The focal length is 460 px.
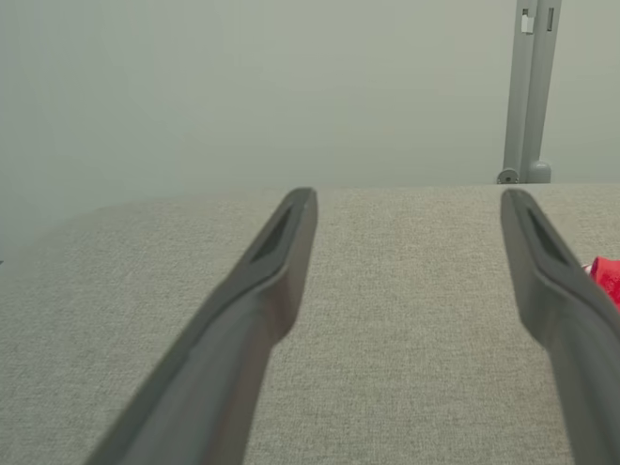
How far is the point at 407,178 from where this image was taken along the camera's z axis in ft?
2.545

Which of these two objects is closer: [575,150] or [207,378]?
[207,378]

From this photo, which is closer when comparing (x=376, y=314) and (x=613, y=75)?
(x=376, y=314)

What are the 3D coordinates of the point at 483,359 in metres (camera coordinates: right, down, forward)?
(0.101, 0.074, 0.264)

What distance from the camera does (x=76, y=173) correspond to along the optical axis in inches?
33.90

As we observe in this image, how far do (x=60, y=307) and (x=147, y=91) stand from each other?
47.9 cm

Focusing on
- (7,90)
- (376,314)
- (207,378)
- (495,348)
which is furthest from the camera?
(7,90)

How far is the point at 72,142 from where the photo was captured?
827 mm

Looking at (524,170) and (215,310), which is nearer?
(215,310)

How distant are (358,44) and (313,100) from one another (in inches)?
4.49

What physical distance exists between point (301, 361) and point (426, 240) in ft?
0.477

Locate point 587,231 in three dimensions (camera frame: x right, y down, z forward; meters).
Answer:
(0.230, 0.001, 0.350)

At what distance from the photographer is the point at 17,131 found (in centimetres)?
82.9

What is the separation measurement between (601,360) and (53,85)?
0.877m

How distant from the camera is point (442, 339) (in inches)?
11.03

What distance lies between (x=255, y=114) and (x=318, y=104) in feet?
0.345

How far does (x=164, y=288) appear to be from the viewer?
370 millimetres

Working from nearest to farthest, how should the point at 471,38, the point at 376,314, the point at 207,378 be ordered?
1. the point at 207,378
2. the point at 376,314
3. the point at 471,38

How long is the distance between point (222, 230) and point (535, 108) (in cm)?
54.7

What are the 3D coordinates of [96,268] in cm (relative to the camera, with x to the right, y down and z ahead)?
(-17.1, 2.7, 41.2)

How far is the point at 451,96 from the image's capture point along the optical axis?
2.248 ft

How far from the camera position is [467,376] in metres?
0.257

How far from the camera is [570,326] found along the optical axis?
0.225 ft
